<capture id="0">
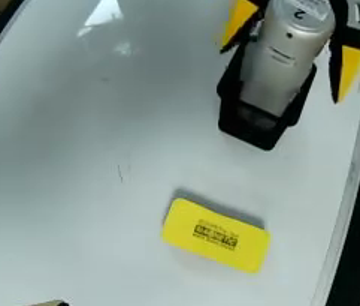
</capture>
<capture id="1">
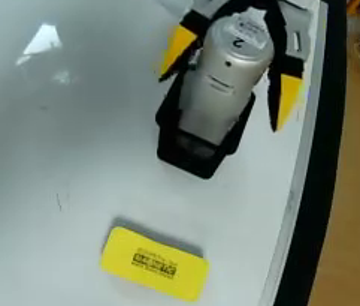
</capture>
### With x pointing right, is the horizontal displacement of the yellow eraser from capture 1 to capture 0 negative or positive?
positive

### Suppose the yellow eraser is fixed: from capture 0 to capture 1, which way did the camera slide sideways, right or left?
right

